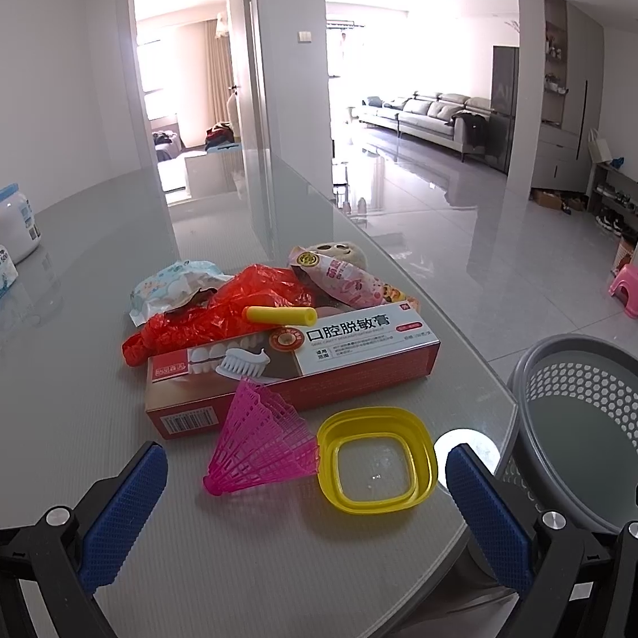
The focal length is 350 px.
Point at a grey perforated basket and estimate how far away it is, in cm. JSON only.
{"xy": [600, 422], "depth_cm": 32.5}
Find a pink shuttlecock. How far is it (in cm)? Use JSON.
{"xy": [264, 445], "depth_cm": 17.4}
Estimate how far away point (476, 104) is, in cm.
344.4
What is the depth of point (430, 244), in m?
1.973
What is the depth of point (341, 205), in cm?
246.6
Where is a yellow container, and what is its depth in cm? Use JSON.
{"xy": [377, 422], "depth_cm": 21.8}
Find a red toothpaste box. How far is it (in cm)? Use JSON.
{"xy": [362, 350], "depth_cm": 23.2}
